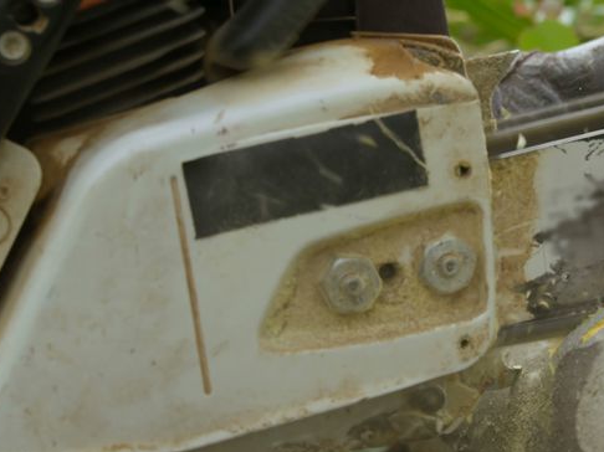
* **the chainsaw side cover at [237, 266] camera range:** 24 inches
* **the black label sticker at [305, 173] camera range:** 24 inches
